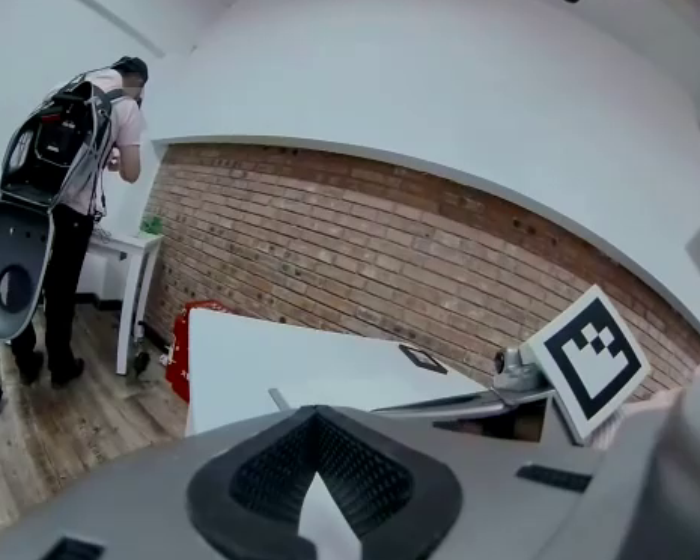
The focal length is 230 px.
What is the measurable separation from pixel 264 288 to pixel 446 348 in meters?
0.849

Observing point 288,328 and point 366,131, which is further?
point 366,131

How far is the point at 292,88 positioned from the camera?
0.922 metres

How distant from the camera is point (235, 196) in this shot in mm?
1110

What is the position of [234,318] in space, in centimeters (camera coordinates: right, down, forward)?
(-24.7, 8.3, 44.2)

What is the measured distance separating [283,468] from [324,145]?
1083 millimetres

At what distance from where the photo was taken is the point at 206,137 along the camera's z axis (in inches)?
41.23

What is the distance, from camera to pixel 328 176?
1.010 metres

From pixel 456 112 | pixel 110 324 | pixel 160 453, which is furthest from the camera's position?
pixel 110 324

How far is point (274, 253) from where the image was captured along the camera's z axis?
104.2cm

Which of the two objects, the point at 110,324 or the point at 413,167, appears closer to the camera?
the point at 413,167

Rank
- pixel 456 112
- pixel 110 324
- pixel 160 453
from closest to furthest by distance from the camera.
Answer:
1. pixel 160 453
2. pixel 456 112
3. pixel 110 324

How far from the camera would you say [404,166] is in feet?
2.958

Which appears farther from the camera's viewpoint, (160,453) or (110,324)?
(110,324)

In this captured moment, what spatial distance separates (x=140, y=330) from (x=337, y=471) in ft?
5.420

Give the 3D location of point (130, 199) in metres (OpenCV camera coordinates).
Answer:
(-1.603, -0.634, 1.176)

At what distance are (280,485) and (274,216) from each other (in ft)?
3.657

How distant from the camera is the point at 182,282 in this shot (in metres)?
1.155

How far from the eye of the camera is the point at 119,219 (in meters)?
1.142

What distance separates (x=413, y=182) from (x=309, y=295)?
2.180ft

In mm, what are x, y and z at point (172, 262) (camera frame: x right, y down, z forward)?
(-1127, -122, 1186)

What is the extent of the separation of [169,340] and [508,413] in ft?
5.491

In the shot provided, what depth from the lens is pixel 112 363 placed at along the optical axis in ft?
2.668
